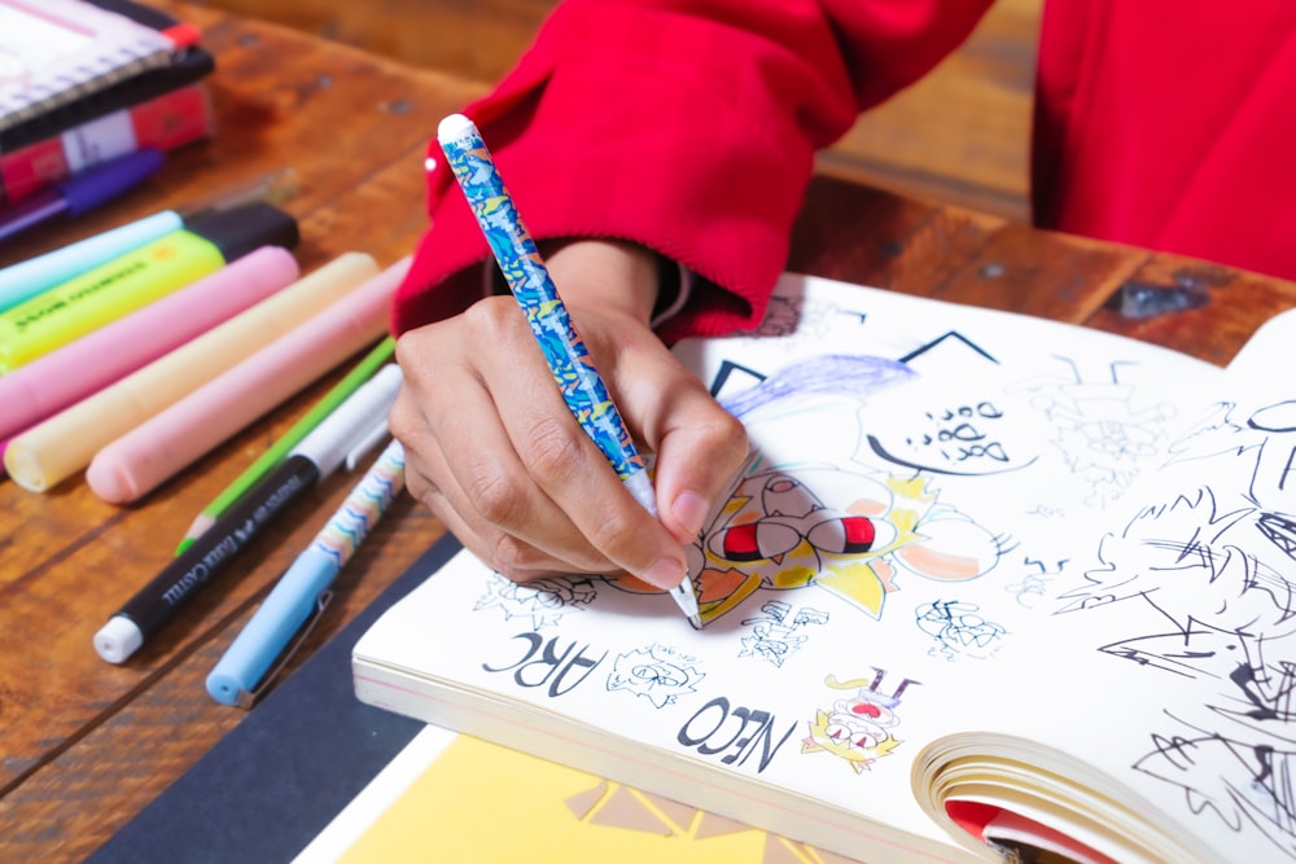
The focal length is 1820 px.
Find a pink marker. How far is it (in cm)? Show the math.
Position in the image: (241, 393)
Edge pixels: (93, 491), (407, 268)
Size in the image = √((407 - 93)² + (491 - 268)²) = 385 px
True size ≈ 10.8 cm
Depth = focal length × true size / size in the image = 1820 × 10.8 / 385 = 51.1 cm
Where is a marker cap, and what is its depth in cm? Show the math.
Position in the image: (245, 228)
Edge pixels: (185, 228), (297, 229)
Size in the image = √((297 - 185)² + (229 - 228)²) = 112 px
True size ≈ 3.5 cm
Depth = focal length × true size / size in the image = 1820 × 3.5 / 112 = 56.9 cm
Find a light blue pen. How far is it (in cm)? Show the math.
Position in the image: (550, 316)
Edge pixels: (449, 118), (697, 623)
Size in the image = √((697 - 449)² + (623 - 118)²) = 563 px
True size ≈ 12.9 cm
Depth = focal length × true size / size in the image = 1820 × 12.9 / 563 = 41.7 cm
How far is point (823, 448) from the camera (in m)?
0.47
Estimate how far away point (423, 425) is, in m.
0.46
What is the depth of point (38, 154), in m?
0.58
